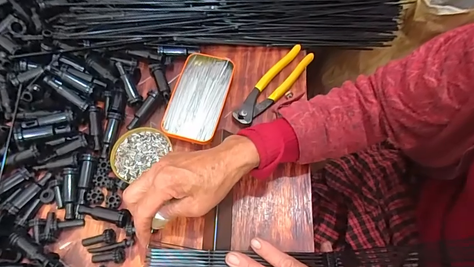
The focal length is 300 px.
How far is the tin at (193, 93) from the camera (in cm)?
44.1
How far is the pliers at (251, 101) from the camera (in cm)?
45.1
